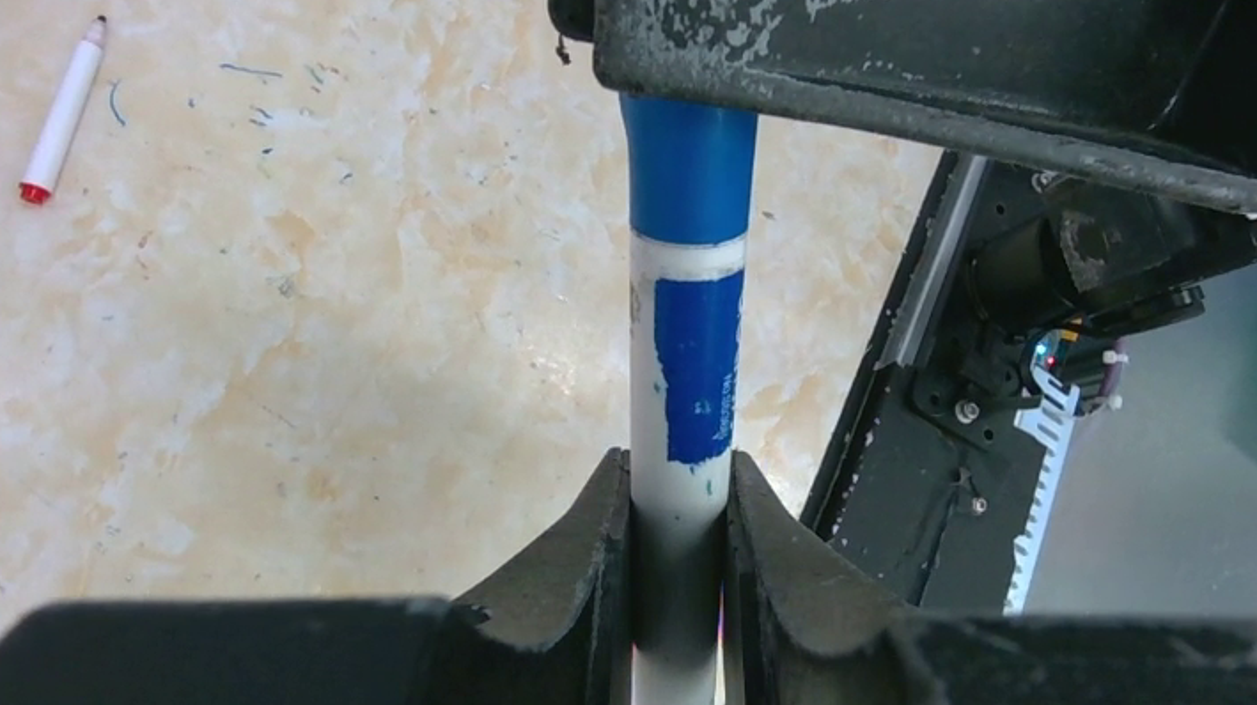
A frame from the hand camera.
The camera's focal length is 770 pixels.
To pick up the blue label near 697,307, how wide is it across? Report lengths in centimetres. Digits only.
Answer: 1.1
